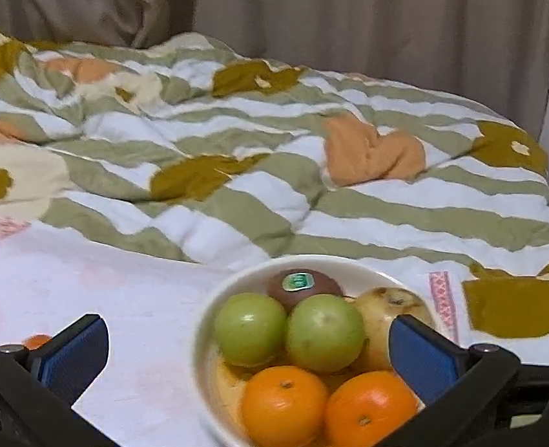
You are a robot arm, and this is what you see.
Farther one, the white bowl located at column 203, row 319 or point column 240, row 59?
Point column 240, row 59.
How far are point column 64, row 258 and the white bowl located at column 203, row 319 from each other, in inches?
7.1 in.
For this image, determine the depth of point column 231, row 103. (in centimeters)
112.0 cm.
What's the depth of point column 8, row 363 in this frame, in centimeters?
8.1 cm.
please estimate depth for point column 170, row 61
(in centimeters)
124.3 cm.
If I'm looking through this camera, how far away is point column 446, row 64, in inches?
53.6 in.
